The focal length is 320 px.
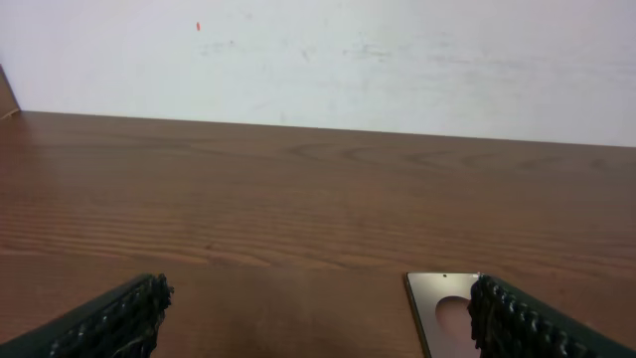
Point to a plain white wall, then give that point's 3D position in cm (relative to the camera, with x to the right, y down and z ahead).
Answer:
(398, 60), at (13.2, -20.2, 54.4)

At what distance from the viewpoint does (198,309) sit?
27.3 cm

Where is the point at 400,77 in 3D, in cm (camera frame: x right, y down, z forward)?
(13.9, -17.7, 55.9)

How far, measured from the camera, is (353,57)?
543mm

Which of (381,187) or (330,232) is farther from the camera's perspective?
(381,187)

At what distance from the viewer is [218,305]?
277 mm

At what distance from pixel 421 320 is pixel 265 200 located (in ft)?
0.75

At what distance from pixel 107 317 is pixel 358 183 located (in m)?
0.40

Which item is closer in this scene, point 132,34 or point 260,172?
point 260,172

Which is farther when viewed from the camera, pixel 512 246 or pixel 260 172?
pixel 260 172

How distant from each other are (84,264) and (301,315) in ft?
0.70

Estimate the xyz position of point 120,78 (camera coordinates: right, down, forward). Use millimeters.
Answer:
(-356, -180, 569)

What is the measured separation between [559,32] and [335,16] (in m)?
0.37

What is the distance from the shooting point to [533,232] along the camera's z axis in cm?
39.2

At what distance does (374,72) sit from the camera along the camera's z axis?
1.819 ft

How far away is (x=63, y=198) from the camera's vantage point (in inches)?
15.21

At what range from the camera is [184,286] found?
0.29 meters

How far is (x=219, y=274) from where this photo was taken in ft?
1.00
